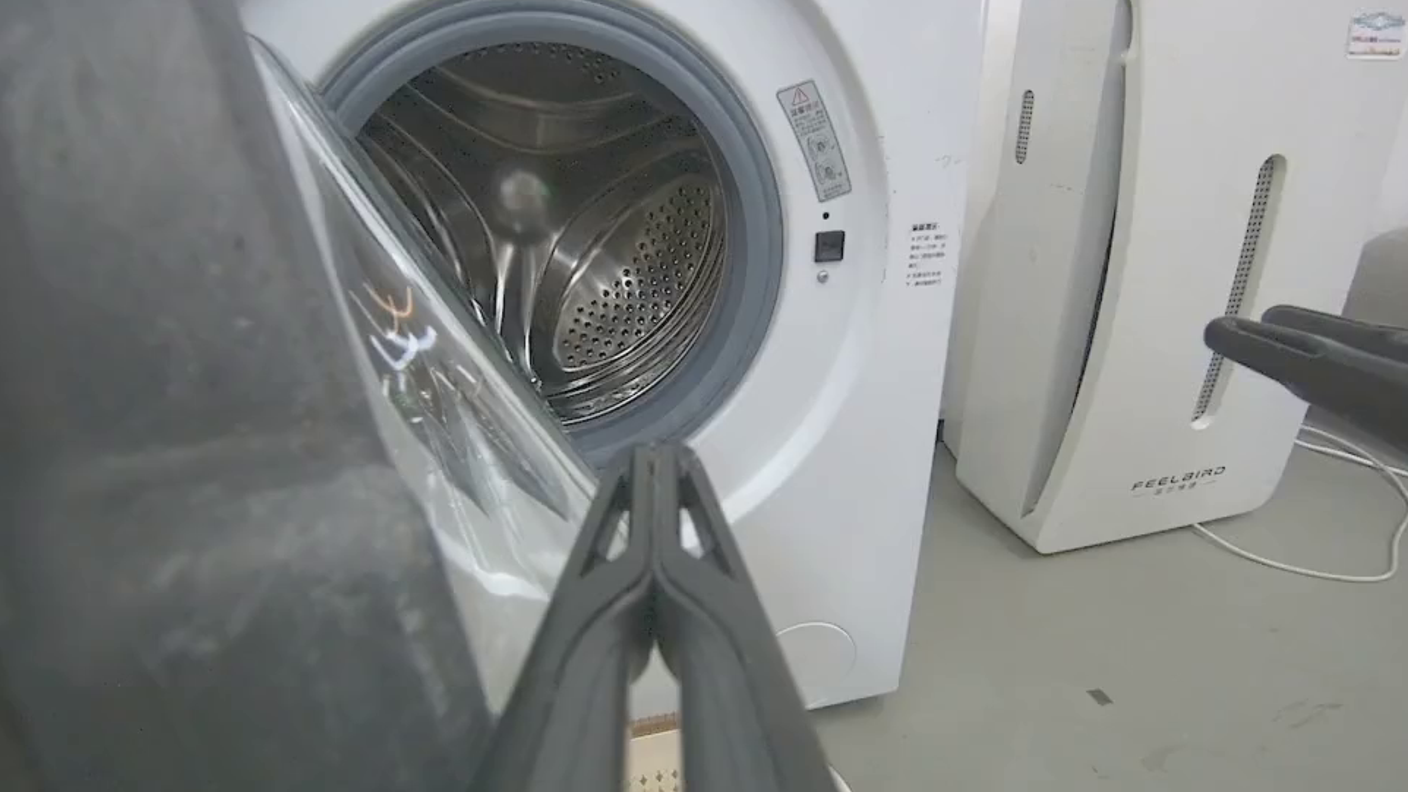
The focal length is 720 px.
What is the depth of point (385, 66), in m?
0.411
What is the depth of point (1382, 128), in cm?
72.5
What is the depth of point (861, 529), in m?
0.612
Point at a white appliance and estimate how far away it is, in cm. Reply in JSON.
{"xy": [1174, 205], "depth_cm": 71.1}
